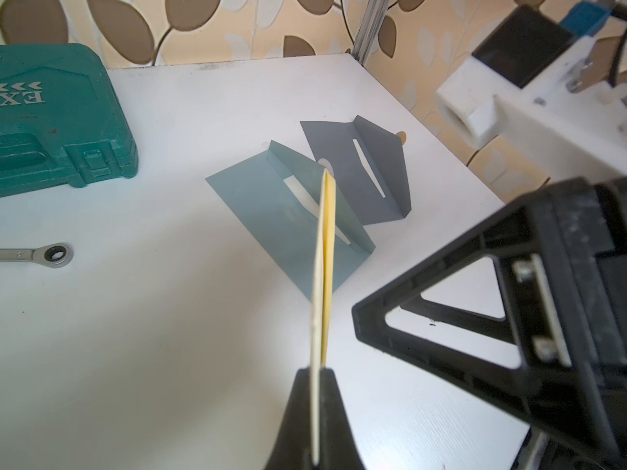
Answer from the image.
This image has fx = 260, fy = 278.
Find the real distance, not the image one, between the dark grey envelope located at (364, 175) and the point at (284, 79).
26 cm

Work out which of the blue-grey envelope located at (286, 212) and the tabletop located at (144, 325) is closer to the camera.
the tabletop

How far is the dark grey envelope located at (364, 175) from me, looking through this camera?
43 cm

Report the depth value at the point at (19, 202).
27 cm

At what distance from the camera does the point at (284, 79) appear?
53 cm

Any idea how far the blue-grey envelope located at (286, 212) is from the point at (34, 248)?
26 cm

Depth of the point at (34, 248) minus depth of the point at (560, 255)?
18 cm

